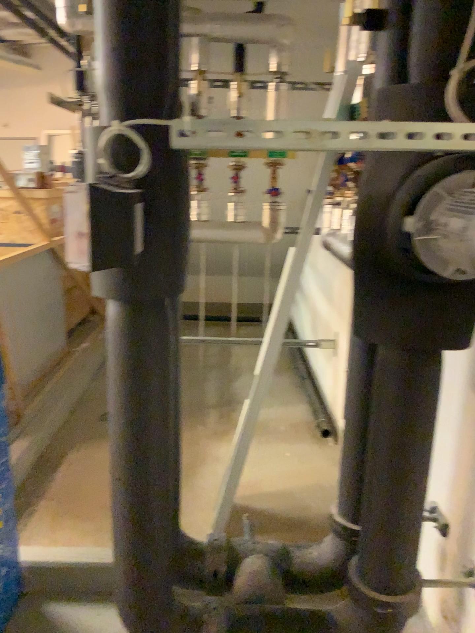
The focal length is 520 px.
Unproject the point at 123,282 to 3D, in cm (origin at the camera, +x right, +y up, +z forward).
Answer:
(-22, 5, 102)

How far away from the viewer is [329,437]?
3.26 m

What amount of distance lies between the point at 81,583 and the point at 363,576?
116 centimetres

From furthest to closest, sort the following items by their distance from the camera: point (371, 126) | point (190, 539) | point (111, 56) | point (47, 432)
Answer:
1. point (47, 432)
2. point (190, 539)
3. point (111, 56)
4. point (371, 126)

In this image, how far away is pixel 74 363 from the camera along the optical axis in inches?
157

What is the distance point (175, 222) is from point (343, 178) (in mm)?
1131

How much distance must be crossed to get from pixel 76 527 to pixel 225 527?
66 cm

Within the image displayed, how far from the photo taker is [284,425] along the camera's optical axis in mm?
3363

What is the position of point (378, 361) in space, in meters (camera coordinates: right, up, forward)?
(0.32, -0.12, 1.19)

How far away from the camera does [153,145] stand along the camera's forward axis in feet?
3.39

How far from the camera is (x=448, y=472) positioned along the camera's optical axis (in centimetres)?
163

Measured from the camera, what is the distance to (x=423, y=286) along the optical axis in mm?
1097

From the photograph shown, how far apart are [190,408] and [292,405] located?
699 mm

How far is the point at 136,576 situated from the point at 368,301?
2.96 ft

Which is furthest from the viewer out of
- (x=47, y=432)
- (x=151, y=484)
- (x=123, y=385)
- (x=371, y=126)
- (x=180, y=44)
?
(x=47, y=432)

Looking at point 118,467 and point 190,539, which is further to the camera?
point 190,539

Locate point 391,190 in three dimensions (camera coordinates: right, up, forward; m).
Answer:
(0.31, 0.24, 1.04)

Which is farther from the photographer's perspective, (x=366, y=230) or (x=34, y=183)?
(x=34, y=183)

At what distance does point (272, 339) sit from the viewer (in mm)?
2105

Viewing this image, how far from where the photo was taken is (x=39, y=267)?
4.18 m

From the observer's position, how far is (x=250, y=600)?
1493mm

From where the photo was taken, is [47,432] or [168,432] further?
[47,432]

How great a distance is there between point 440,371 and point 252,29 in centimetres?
187
